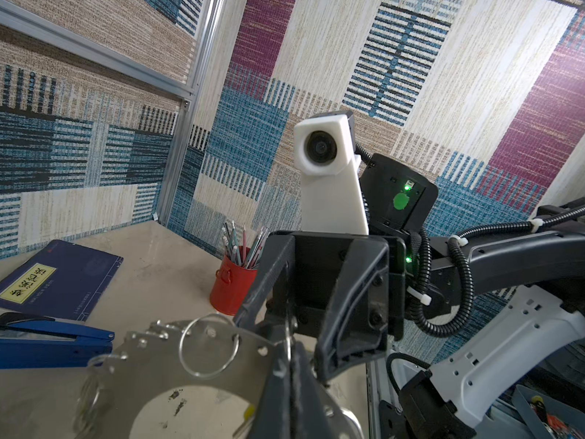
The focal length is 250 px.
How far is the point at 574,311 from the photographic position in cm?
30.7

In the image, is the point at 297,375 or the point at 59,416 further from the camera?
the point at 59,416

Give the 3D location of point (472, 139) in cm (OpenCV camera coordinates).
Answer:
(41.2, -17.3, 56.8)

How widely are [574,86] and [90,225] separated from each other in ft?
3.684

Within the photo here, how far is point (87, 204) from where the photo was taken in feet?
1.884

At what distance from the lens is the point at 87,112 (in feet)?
1.622

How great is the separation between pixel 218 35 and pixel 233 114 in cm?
20.2

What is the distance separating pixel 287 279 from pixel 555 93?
28.21 inches

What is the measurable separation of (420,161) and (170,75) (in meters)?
0.670

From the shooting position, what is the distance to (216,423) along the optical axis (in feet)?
1.164

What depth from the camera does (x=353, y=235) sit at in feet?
0.573

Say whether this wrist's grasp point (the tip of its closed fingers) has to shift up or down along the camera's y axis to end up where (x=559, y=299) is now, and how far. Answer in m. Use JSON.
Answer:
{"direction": "down", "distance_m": 0.045}

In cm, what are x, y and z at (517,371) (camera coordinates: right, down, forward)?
(29.0, 18.2, 33.0)

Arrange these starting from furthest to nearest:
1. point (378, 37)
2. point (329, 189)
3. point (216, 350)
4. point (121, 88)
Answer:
point (378, 37), point (121, 88), point (329, 189), point (216, 350)

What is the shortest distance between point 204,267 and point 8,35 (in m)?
0.525

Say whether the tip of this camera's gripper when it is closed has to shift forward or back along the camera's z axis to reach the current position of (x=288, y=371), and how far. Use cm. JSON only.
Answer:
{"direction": "back", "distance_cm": 1.7}

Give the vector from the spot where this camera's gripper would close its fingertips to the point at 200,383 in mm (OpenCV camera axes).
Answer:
(-36, 15, 7)

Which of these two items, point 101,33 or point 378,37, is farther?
point 378,37

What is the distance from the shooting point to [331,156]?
0.530 ft

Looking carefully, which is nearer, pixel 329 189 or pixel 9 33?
pixel 329 189

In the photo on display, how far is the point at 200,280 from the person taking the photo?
0.608 metres

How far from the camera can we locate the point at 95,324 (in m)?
0.405

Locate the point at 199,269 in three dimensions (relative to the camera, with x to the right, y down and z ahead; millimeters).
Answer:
(-246, 122, 645)

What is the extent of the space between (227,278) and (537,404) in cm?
84.9

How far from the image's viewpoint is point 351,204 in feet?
0.561

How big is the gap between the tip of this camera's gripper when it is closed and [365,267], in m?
0.063

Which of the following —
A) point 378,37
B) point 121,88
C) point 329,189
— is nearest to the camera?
point 329,189
